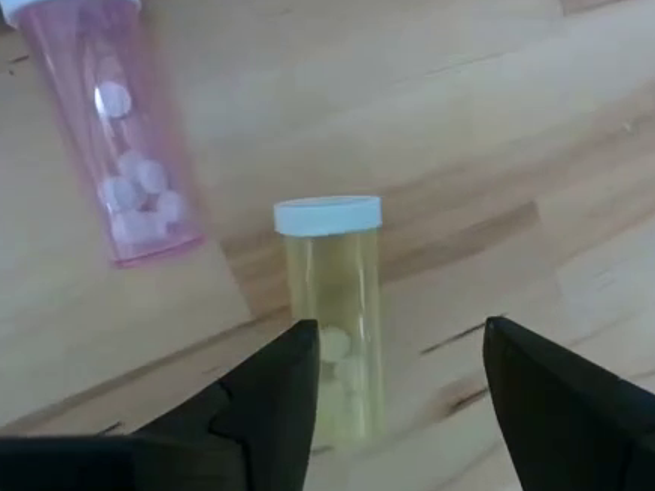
1. From the camera's point of view, how much farther is the spot at (288, 271) than the spot at (612, 396)?
(A) 7.2 cm
(B) 3.6 cm
(A)
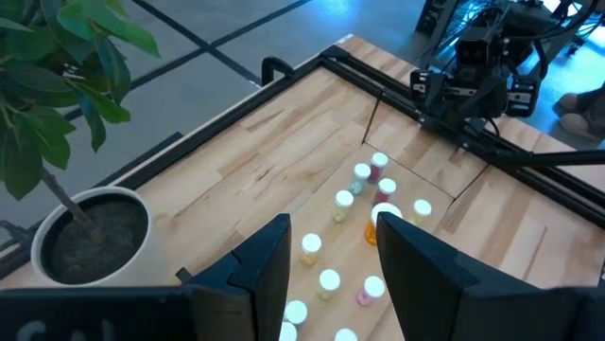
2. From the camera's point of view, how much farther is the spot at (258, 44) than the spot at (94, 191)?
(A) 193.3 cm
(B) 395.6 cm
(A)
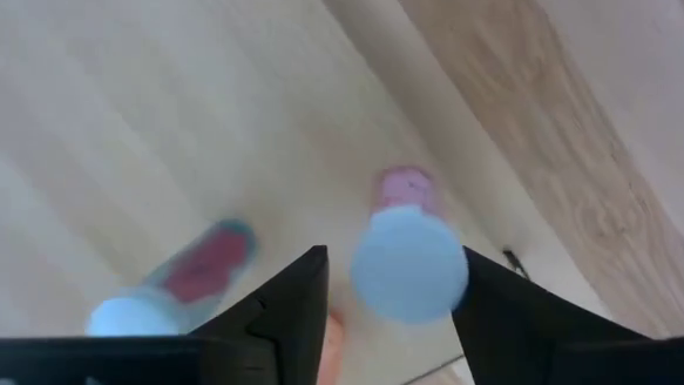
3. From the camera's point of view, how much farther is the spot at (541, 115) than the spot at (88, 26)?
(A) 5.3 cm
(B) 2.9 cm
(B)
